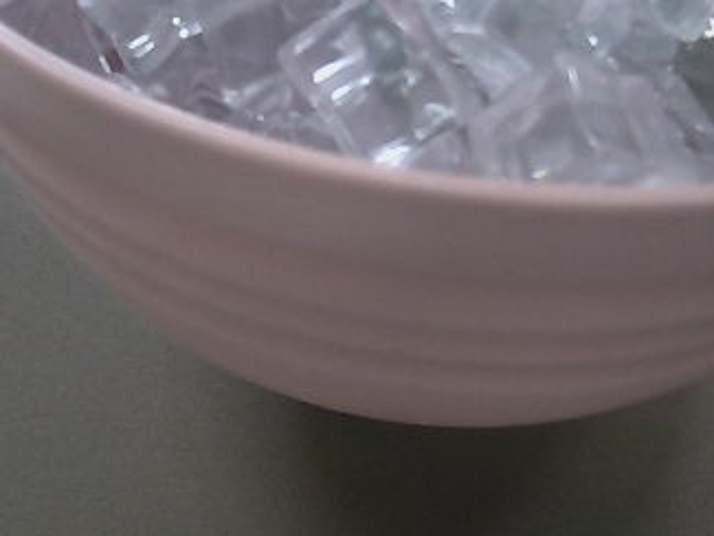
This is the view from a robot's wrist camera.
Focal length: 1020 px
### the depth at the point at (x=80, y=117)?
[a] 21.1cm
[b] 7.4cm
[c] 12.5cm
c

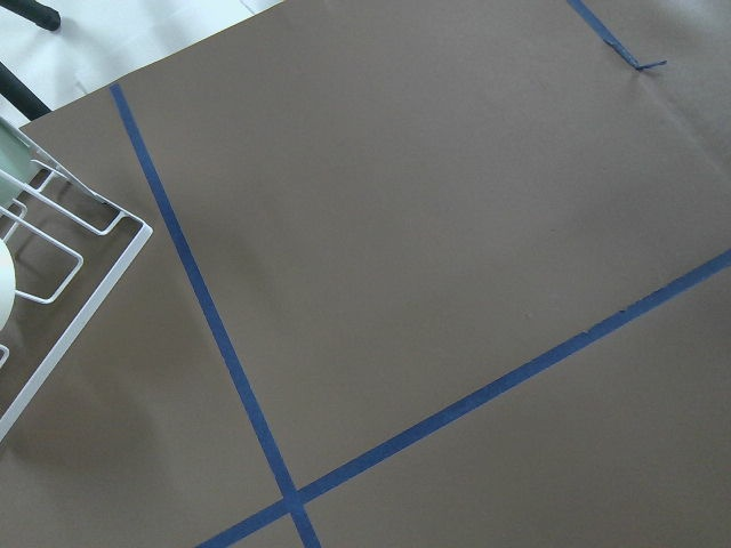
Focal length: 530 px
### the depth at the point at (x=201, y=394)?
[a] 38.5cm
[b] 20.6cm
a

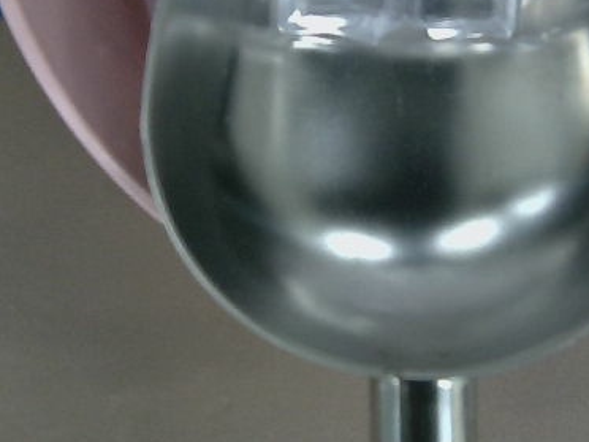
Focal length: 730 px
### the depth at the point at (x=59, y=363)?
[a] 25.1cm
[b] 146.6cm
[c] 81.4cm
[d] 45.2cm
a

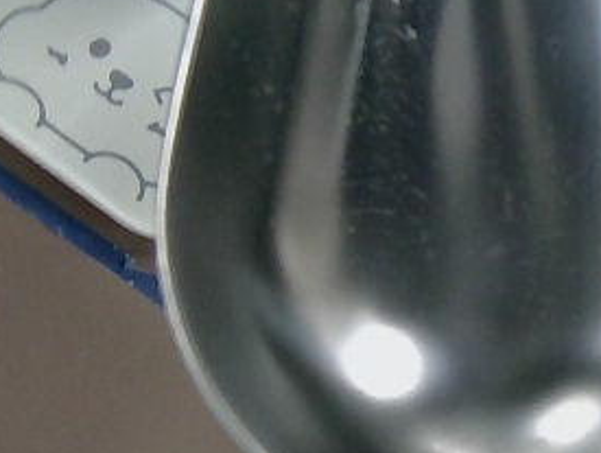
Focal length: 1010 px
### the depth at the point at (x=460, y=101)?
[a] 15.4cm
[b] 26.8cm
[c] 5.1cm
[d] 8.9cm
a

